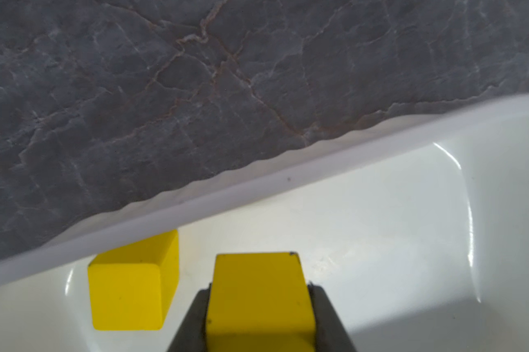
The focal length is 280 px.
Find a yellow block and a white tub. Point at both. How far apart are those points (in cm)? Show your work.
Yellow block: pixel (260, 327), depth ~ 6.7 cm
White tub: pixel (461, 223), depth ~ 14.7 cm
Gap across the image ~ 10.9 cm
Depth gap = 14.7 - 6.7 = 8.0 cm
Total distance = sqrt(gap across the image**2 + depth gap**2) = sqrt(10.9**2 + 8.0**2) = 13.5 cm
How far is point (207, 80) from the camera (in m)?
0.133
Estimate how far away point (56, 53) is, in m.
0.128
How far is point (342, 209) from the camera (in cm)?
14.5
